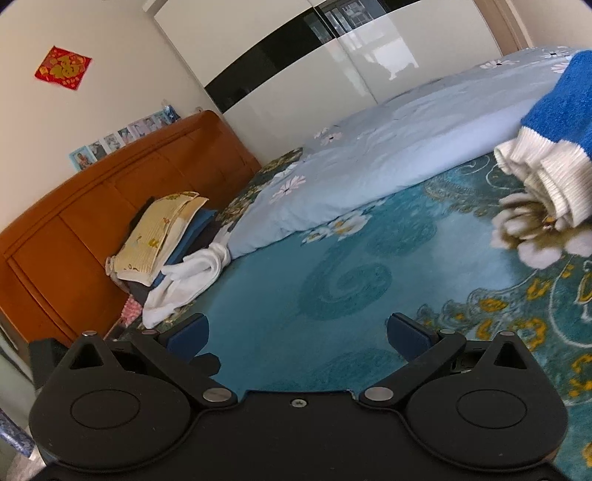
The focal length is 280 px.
Operator: I need to know which of the point at (426, 374) and the point at (464, 272) is farther from the camera.
Robot: point at (464, 272)
Operator: Is the distance from the camera to the point at (158, 217) greater than the distance to the point at (362, 107)?
Robot: no
Operator: camera to the point at (387, 228) distance pls
(Unit: cm)
Robot: 44.6
Operator: In three-dimensional space, how far apart are the point at (387, 228) and the point at (464, 272), in cm?
Robot: 19.2
